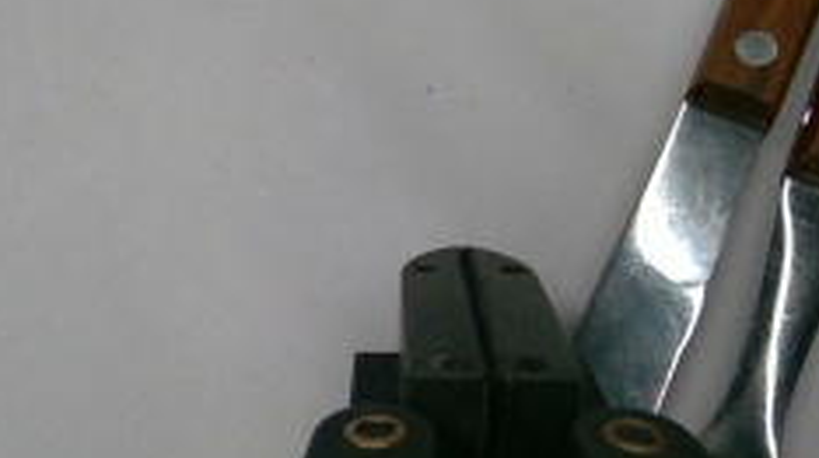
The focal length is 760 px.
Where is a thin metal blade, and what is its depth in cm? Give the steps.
Pixel: (645, 305)
Edges: (620, 238), (710, 275)
Size in the image = sqrt((710 - 620)^2 + (275 - 238)^2) = 97 px
Real size ≈ 1.3 cm
Distance from the camera = focal length * real size / size in the image = 760 * 1.3 / 97 = 10.2 cm
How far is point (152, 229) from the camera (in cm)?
12.4
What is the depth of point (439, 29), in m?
0.132
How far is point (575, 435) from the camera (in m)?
0.068
